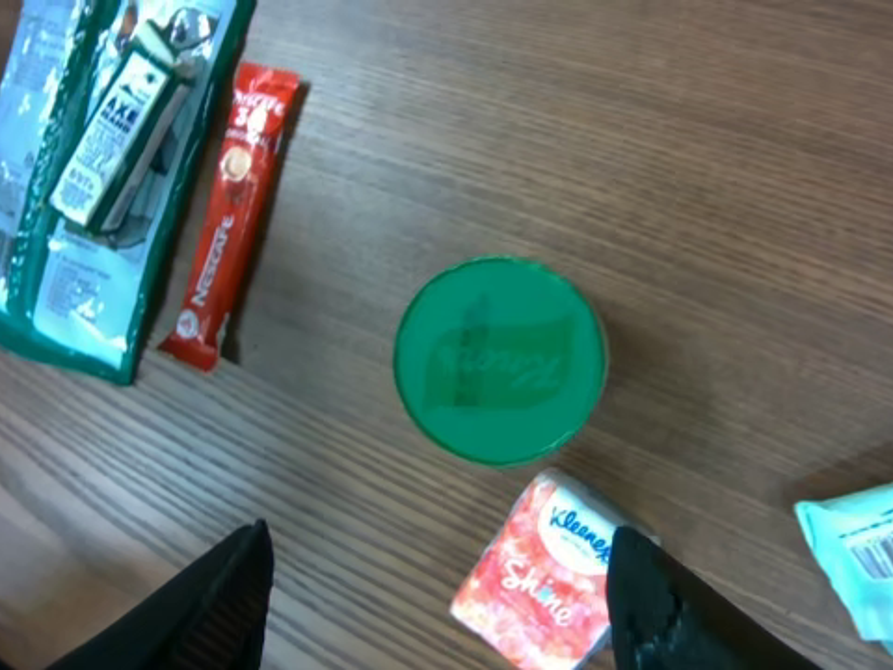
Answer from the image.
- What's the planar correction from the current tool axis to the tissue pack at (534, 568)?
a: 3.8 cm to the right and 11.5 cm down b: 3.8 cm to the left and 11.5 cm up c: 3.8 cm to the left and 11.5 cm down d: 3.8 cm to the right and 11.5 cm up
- a
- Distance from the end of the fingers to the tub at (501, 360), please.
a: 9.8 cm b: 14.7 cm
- a
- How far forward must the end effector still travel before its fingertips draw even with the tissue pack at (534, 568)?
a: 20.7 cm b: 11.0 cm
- b
